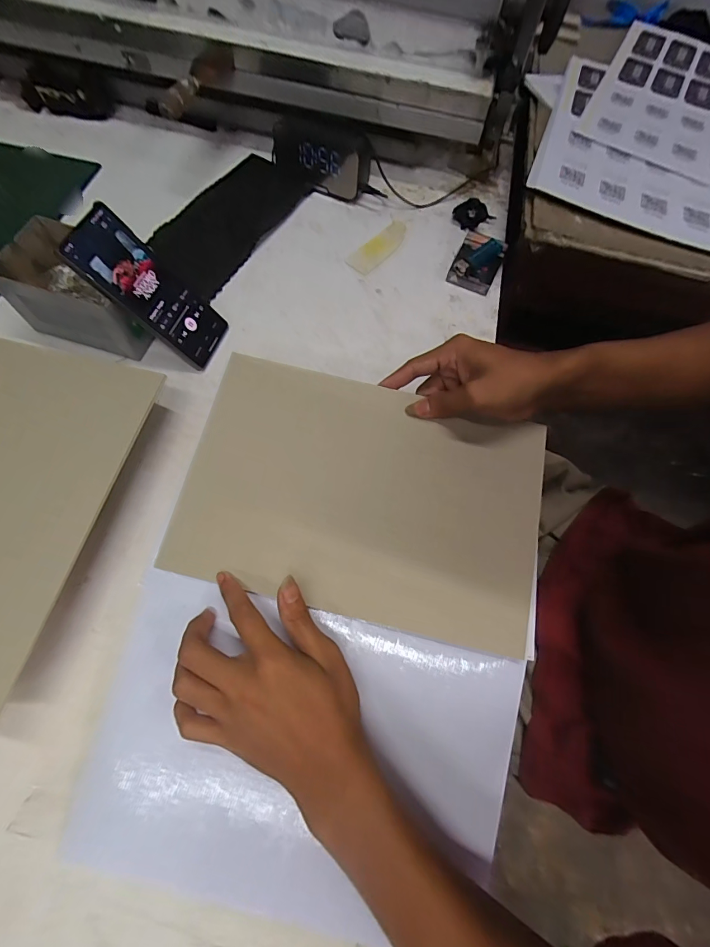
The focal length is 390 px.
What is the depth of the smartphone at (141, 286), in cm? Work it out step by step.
Opposite edges: (74, 226), (214, 354)
Actual size parallel to the image plane ≈ 20.6 cm
Size in the image = sqrt((214 - 74)^2 + (354 - 226)^2) = 190 px
Depth = focal length * actual size / size in the image = 390 * 20.6 / 190 = 42.3 cm
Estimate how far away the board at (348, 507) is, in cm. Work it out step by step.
Opposite edges: (190, 463), (536, 549)
Actual size parallel to the image plane ≈ 31.4 cm
Size in the image = sqrt((536 - 190)^2 + (549 - 463)^2) = 357 px
Depth = focal length * actual size / size in the image = 390 * 31.4 / 357 = 34.3 cm
